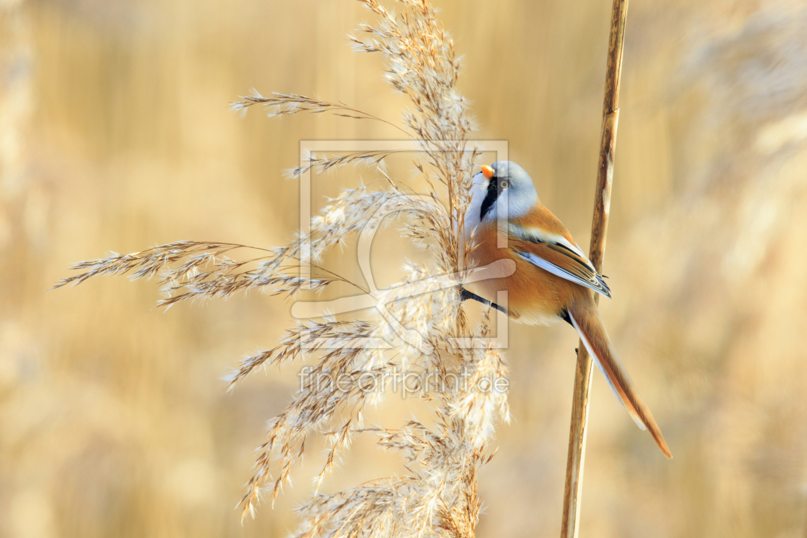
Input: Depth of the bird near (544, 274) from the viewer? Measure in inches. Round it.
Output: 10 in
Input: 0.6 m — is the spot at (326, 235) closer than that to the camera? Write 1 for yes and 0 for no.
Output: 1
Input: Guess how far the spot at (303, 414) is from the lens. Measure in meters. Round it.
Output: 0.22 m
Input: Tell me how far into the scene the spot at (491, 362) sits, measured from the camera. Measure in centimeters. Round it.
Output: 22 cm
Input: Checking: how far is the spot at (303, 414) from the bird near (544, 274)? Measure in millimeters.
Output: 115 mm
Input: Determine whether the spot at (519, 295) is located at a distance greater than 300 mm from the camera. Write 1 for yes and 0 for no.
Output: 0
